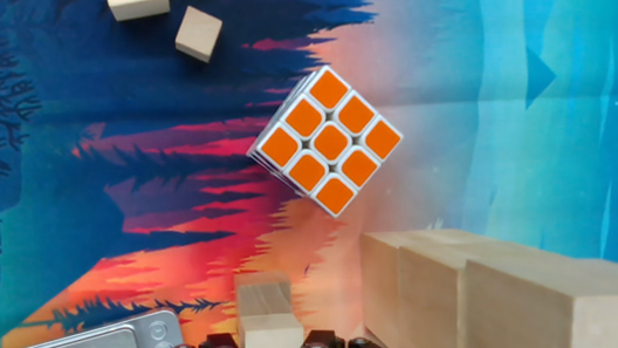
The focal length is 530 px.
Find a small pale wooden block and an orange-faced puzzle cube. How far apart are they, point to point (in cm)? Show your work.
Small pale wooden block: at (197, 35), depth ≈ 28.5 cm
Orange-faced puzzle cube: at (328, 141), depth ≈ 26.5 cm
Difference across the image ≈ 9.0 cm
Depth difference = 28.5 - 26.5 = 2.0 cm
Distance = sqrt(difference across the image^2 + depth difference^2) = sqrt(9.0^2 + 2.0^2) = 9.2 cm
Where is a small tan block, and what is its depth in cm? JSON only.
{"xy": [270, 333], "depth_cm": 26.5}
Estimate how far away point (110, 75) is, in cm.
29.8
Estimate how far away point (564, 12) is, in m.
0.34
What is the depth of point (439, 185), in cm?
33.4
